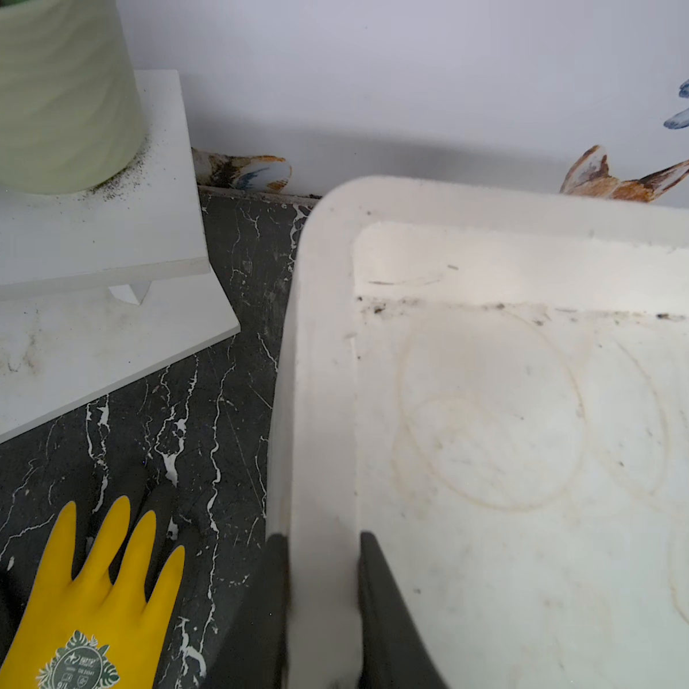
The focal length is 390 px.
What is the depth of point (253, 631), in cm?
6.5
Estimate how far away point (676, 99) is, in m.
0.358
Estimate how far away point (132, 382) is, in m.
0.340
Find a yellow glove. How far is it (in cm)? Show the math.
Location: (89, 639)
Edges: (34, 583), (165, 634)
Size in the image = sqrt((165 - 34)^2 + (634 - 583)^2) = 141 px
Real size ≈ 9.3 cm
Distance = focal length * real size / size in the image = 390 * 9.3 / 141 = 25.7 cm
